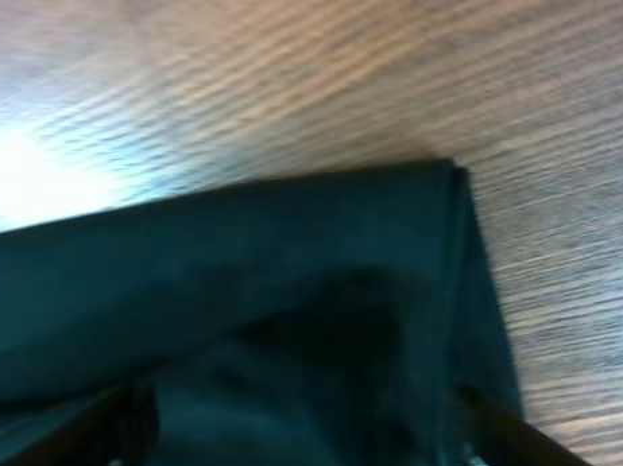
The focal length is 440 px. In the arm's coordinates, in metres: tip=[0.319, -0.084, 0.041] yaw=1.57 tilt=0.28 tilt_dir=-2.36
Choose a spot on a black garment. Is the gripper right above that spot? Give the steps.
Black garment: pixel (285, 296)
Where the gripper would land: (328, 314)
Offset right in the image ≈ -0.015 m
Offset up in the image ≈ 0.005 m
Image right, in the arm's axes = (cos(yaw), sin(yaw)) = (cos(1.57), sin(1.57)) = (0.001, 1.000)
Image up, in the arm's axes = (-sin(yaw), cos(yaw)) = (-1.000, 0.001)
Move = offset right × image right + offset up × image up = -0.015 × (0.001, 1.000) + 0.005 × (-1.000, 0.001) = (-0.005, -0.015) m
Target = tip + move = (0.319, -0.084) + (-0.005, -0.015) = (0.314, -0.099) m
Distance to move = √((-0.005)² + (-0.015)²) = 0.016 m
Lined up (within 0.02 m)? 0.016 < 0.02, so yes
